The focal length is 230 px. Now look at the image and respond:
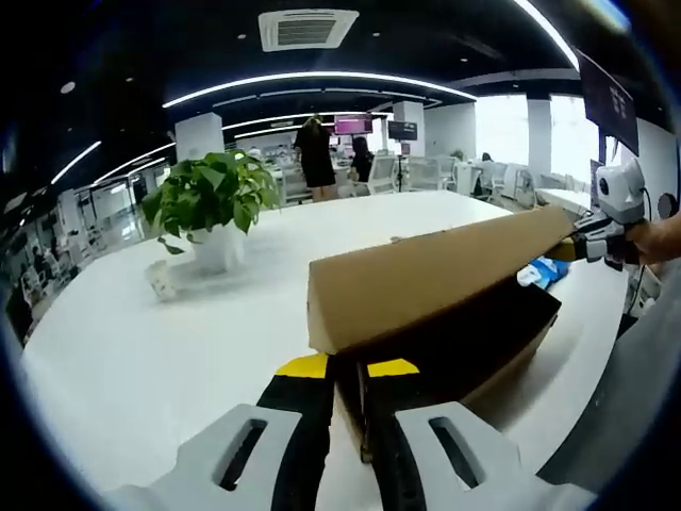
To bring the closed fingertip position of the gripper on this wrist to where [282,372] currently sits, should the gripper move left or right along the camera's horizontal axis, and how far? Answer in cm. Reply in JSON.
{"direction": "left", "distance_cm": 2.6}

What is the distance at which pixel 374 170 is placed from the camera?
8.778 ft

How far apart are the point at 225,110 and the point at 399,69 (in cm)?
423.3

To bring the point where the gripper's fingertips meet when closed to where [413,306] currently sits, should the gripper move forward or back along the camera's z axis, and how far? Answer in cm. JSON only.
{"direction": "back", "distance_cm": 3.3}

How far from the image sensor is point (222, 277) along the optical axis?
0.488 meters

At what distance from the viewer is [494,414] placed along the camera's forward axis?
0.166m

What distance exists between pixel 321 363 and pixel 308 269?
1.385 ft

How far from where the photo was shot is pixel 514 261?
0.113m

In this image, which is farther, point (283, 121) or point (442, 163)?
point (283, 121)

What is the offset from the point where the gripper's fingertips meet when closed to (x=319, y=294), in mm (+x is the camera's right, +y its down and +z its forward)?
(-9, -33, -33)

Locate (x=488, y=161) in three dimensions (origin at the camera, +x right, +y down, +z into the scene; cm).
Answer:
(306.1, -200.7, 392.5)

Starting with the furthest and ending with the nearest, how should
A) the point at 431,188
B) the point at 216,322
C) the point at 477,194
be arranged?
the point at 477,194
the point at 431,188
the point at 216,322

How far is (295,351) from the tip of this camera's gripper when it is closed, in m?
0.203

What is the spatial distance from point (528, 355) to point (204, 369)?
1.540 ft

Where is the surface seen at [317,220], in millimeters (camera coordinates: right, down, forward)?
(-116, -120, 828)

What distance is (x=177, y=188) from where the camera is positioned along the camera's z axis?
1.191ft

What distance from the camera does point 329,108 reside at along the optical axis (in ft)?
18.527

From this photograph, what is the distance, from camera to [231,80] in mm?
2727

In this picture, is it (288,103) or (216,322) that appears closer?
(216,322)

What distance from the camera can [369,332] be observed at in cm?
8.4

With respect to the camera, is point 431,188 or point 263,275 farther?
point 431,188

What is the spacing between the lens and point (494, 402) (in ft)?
0.591

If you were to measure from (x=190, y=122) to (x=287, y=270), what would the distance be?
18.608ft

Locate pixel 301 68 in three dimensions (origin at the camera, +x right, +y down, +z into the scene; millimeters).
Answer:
(-900, -3522, 3155)

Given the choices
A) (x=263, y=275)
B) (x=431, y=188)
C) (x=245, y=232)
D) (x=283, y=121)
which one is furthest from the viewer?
(x=283, y=121)

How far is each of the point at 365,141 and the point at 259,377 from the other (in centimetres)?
318.9

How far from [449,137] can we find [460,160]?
1.717m
